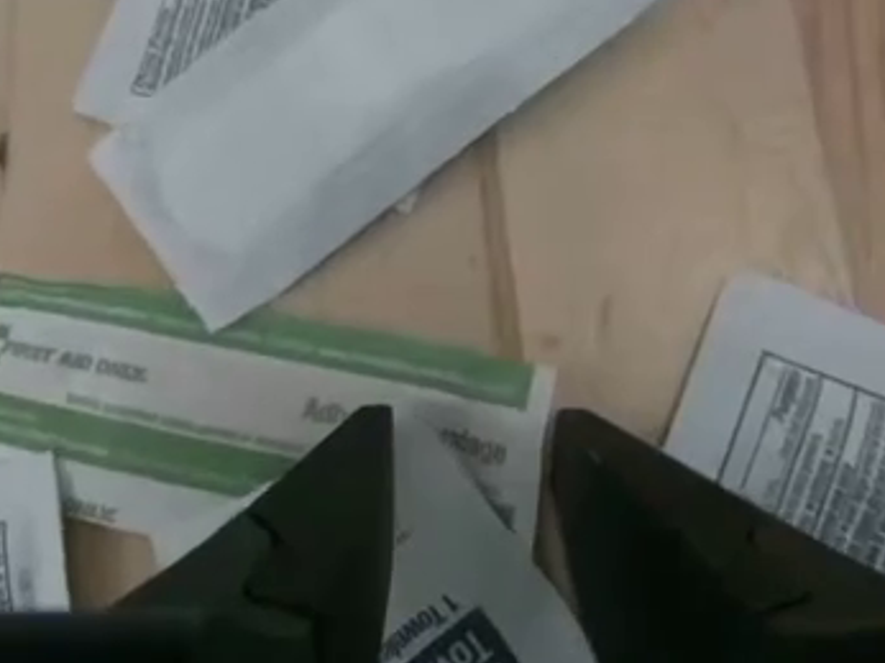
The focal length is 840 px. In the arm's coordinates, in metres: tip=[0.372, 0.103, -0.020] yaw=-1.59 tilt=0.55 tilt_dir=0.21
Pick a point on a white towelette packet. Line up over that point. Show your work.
White towelette packet: pixel (459, 654)
Going straight down, the gripper lands at: (498, 435)
Error right in the picture ≈ -0.005 m
Error up in the picture ≈ -0.027 m
Picture right, in the arm's axes = (cos(yaw), sin(yaw)) = (cos(-1.59), sin(-1.59)) = (-0.019, -1.000)
Picture up, in the arm's axes = (-sin(yaw), cos(yaw)) = (1.000, -0.019)
Move = error right · picture right + error up · picture up = -0.005 · (-0.019, -1.000) + (-0.027) · (1.000, -0.019) = (-0.027, 0.006) m
Goal = tip + move = (0.372, 0.103) + (-0.027, 0.006) = (0.345, 0.109) m
Distance to move = √((-0.027)² + 0.006²) = 0.028 m
Lined up before moving (within 0.02 m)? 0.028 ≥ 0.02, so no
